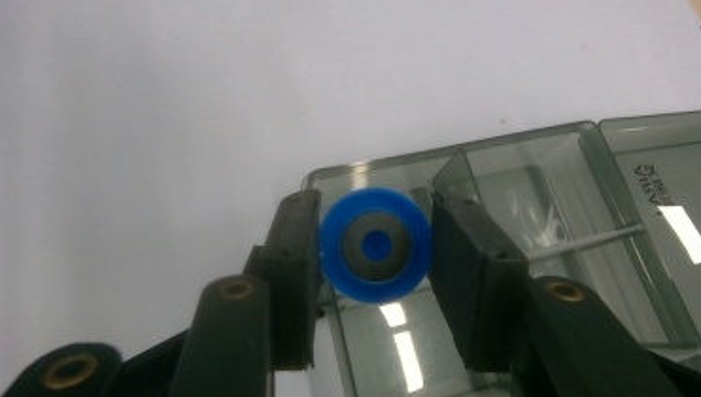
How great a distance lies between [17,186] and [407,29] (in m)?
0.21

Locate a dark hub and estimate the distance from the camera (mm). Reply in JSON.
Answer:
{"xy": [376, 244], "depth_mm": 86}

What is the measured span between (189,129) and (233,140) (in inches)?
0.86

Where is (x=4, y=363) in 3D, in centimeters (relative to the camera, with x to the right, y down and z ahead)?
(-13.4, 6.4, 15.4)

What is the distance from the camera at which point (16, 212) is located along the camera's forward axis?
173mm

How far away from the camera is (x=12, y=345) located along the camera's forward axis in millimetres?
157

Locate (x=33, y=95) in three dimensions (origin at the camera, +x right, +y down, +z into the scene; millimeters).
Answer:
(-152, -50, 190)

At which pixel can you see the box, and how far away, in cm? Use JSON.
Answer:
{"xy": [541, 186], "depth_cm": 21.4}

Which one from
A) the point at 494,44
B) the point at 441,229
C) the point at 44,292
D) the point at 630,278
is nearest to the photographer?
the point at 441,229

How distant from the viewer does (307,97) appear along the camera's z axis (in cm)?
21.2

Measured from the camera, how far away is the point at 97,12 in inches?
8.25

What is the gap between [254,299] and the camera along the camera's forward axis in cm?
6.4

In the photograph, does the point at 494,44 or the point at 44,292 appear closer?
the point at 44,292

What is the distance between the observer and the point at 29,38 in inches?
7.84

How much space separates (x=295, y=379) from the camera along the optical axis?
0.550 ft

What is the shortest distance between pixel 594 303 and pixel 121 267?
0.568 feet

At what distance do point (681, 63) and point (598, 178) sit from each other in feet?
0.46

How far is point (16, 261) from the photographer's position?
166 millimetres

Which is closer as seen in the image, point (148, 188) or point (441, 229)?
point (441, 229)
